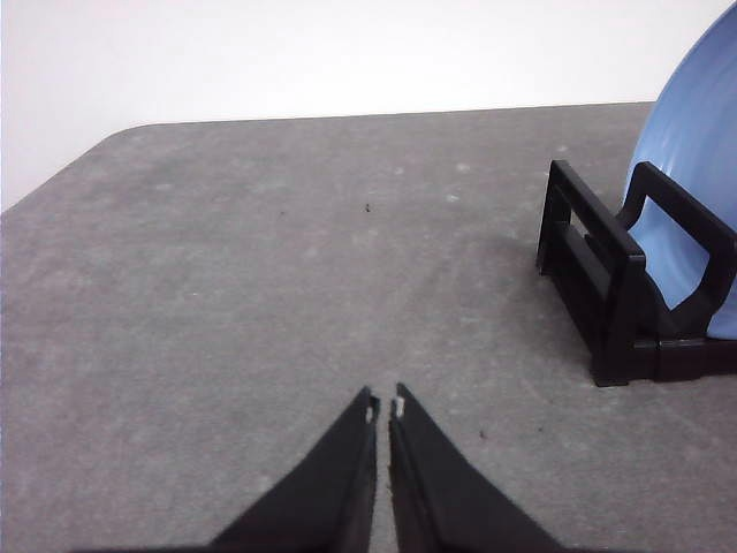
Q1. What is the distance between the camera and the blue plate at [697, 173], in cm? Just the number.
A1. 34.4

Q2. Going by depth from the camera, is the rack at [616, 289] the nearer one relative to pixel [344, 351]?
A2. Yes.

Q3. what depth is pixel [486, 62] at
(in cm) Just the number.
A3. 66.3

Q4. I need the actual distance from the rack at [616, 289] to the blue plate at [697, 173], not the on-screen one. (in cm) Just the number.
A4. 15.2

